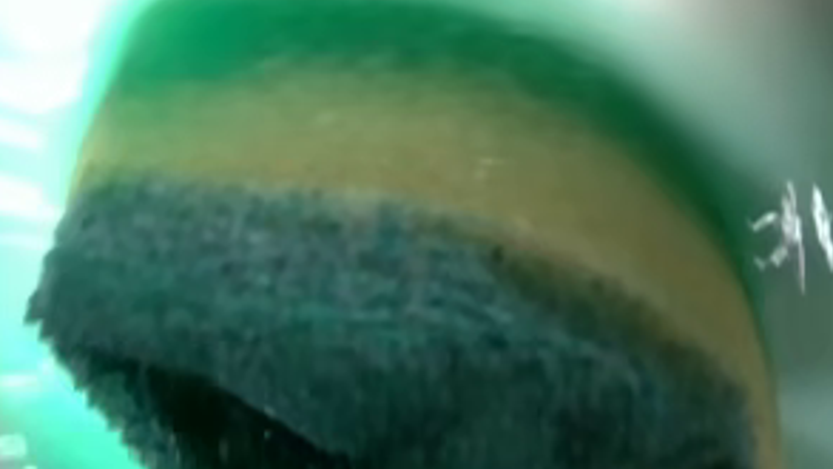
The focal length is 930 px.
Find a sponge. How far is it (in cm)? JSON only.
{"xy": [393, 311], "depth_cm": 7.3}
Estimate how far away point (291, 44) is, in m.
0.079
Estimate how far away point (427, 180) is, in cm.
7.3
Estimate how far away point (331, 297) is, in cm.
7.3
